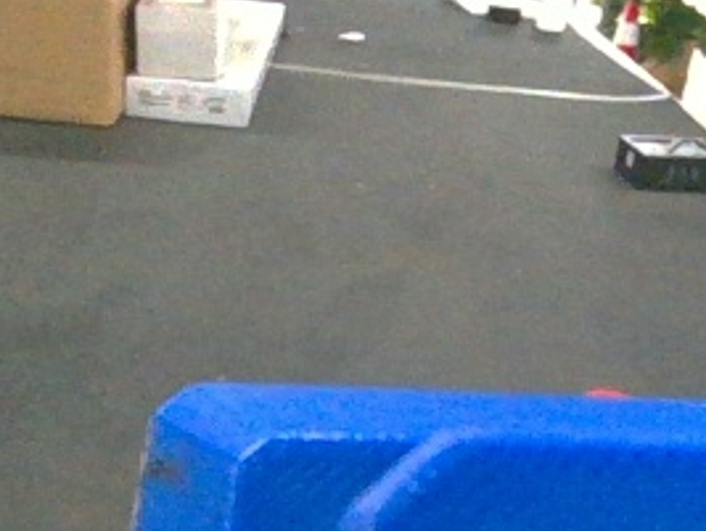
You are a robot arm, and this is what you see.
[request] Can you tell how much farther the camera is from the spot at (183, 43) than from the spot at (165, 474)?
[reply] by 1156 millimetres
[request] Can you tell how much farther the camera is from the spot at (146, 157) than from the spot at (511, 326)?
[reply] by 277 millimetres
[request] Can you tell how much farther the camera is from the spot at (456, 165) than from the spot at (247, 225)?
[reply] by 236 millimetres
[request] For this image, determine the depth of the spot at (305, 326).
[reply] Roughly 811 millimetres.
